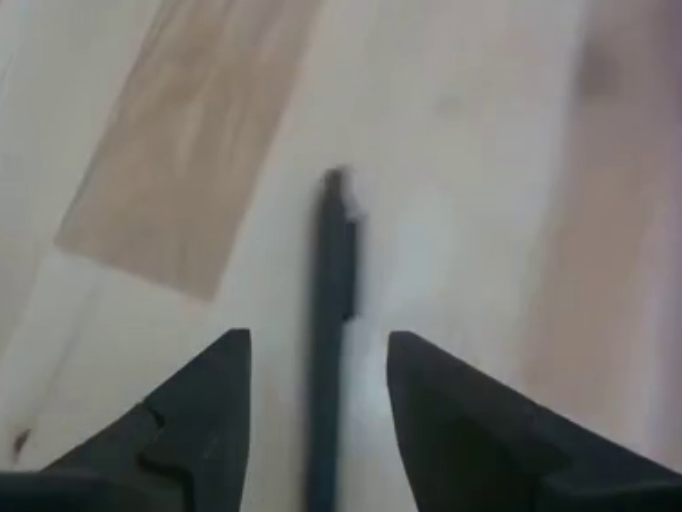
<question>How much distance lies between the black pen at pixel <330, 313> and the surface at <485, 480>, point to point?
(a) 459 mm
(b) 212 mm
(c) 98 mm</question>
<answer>c</answer>
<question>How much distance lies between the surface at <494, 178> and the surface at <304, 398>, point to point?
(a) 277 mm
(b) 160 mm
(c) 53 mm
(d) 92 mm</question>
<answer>d</answer>
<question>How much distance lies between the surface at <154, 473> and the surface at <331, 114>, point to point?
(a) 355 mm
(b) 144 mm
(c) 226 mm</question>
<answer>b</answer>
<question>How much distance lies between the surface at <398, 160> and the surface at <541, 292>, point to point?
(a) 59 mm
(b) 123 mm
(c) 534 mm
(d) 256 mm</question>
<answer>a</answer>
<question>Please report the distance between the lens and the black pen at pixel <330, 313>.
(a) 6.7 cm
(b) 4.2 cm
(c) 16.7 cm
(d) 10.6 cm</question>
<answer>c</answer>
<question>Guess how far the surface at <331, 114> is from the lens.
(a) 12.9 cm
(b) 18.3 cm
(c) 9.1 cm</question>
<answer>b</answer>
